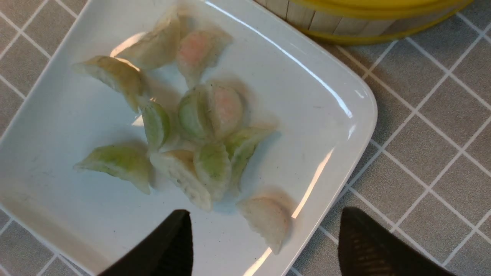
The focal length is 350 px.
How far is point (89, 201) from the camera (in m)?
0.287
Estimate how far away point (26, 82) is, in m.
0.292
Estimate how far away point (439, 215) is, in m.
0.279
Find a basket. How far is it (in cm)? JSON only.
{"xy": [348, 22], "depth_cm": 23.7}
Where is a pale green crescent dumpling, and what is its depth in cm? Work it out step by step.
Position in the image: (116, 160)
Endpoints: (113, 176), (123, 146)
Span in the image = √((123 - 113)² + (176 - 146)²) = 32 px
Actual span ≈ 2.5 cm
Distance from the camera = focal length · actual span / span in the image = 350 · 2.5 / 32 = 27.3 cm
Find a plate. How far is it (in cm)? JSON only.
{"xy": [84, 210], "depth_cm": 28.7}
